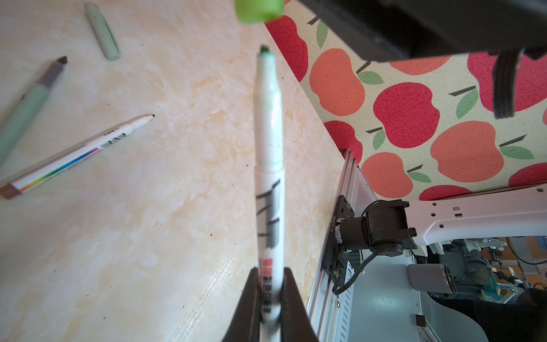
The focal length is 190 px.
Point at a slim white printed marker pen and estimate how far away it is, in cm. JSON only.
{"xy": [267, 148], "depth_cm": 5.9}
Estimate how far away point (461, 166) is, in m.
0.545
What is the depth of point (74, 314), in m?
0.147
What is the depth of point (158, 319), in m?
0.181
